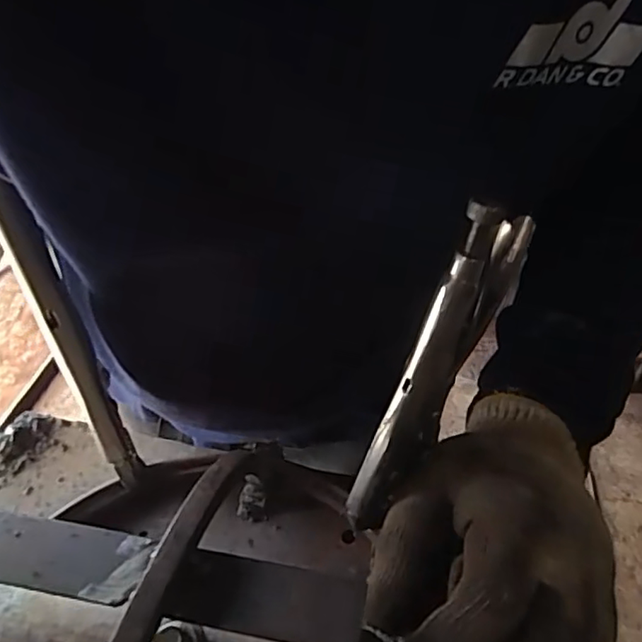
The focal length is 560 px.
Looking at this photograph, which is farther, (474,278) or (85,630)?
(85,630)

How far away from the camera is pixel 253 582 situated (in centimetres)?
19.5

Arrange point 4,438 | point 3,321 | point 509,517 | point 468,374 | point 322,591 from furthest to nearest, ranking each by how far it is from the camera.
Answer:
point 3,321 > point 468,374 > point 4,438 > point 509,517 > point 322,591

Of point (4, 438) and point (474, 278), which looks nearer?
point (474, 278)

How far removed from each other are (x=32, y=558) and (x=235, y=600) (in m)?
0.073

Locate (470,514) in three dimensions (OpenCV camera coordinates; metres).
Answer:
(0.063, 0.080, 0.227)

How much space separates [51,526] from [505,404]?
0.686 ft

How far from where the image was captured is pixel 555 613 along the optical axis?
0.633 feet

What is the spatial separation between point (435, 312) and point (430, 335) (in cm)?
1.1

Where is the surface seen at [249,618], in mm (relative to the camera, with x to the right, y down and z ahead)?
(-22, 97, 187)

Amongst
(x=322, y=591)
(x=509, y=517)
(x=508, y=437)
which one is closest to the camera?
(x=322, y=591)

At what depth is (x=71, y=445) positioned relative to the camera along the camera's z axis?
0.343 m

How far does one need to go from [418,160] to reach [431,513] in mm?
378

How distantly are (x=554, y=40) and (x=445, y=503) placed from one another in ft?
0.622

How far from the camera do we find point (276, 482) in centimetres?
31.4

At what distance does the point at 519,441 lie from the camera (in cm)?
26.3

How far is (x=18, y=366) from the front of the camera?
1.516 meters

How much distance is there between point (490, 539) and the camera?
207mm

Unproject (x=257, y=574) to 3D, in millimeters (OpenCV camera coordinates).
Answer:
(-21, 88, 197)

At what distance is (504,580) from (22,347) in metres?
1.609

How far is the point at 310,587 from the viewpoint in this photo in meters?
0.193

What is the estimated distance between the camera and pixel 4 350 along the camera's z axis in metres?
1.567

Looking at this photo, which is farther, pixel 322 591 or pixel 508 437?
pixel 508 437
